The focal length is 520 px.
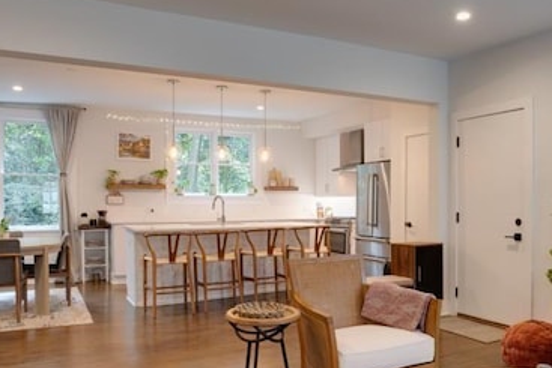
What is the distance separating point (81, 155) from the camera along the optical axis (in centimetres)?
860

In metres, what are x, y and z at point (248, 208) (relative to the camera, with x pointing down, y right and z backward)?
(0.43, -0.47, -9.53)

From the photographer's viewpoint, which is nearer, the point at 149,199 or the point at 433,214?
the point at 433,214

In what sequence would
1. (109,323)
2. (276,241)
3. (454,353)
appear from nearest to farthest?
(454,353)
(109,323)
(276,241)

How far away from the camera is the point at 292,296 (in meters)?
3.29

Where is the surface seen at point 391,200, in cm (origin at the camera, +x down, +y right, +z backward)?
(21, 151, -660)

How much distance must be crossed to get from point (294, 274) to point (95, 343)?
2425 mm

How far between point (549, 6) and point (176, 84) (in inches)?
178

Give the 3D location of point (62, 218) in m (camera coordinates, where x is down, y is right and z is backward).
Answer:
(0.54, -3.35, -8.44)

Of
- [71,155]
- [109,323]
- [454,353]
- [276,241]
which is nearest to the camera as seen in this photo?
[454,353]

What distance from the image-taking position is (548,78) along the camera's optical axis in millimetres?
4442

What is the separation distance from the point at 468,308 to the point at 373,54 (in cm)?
282

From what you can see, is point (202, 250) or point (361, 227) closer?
point (202, 250)

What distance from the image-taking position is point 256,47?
4500mm

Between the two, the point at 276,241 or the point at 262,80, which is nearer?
the point at 262,80

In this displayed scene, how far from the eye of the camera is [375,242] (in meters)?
6.94

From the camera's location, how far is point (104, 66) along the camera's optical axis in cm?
410

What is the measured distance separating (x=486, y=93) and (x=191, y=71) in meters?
2.94

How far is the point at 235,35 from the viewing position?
4.42 m

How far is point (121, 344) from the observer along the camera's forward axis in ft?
15.5

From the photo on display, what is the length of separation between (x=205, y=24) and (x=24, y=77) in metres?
3.28

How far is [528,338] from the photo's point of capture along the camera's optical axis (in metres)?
3.57

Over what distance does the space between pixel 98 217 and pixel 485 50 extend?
6437mm
